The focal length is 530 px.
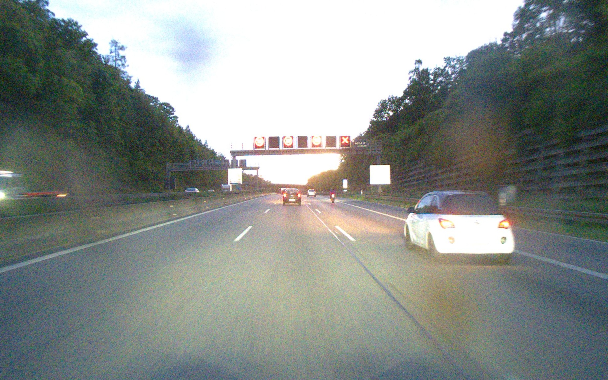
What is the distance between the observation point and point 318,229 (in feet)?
65.5

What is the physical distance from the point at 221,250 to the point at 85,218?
5056 mm

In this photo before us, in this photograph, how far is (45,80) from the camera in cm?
7645

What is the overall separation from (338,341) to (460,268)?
5.08 meters

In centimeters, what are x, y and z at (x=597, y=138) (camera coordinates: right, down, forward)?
(1413, -235, 2570)

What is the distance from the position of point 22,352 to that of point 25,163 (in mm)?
72082

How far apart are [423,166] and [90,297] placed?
55.1 metres

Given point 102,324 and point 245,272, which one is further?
point 245,272

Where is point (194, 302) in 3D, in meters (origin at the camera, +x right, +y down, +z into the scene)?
(-1.48, 1.44, 7.21)

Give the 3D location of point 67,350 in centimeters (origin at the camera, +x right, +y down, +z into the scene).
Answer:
(-224, 145, 509)

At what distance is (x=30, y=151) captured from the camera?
68.3 metres

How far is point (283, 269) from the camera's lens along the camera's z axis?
10121mm

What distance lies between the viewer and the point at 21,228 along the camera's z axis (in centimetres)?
1198

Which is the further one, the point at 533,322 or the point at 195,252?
the point at 195,252

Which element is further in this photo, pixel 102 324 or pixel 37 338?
pixel 102 324

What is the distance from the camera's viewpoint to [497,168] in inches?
1467

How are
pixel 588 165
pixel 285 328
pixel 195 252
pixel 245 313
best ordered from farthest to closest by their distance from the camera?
pixel 588 165 > pixel 195 252 > pixel 245 313 > pixel 285 328

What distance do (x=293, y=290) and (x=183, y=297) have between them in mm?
1645

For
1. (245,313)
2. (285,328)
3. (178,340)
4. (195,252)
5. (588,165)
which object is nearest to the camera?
(178,340)

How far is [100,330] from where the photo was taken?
582 centimetres

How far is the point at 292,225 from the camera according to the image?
22.1 metres

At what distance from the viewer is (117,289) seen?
826 centimetres

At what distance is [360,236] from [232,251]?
566cm
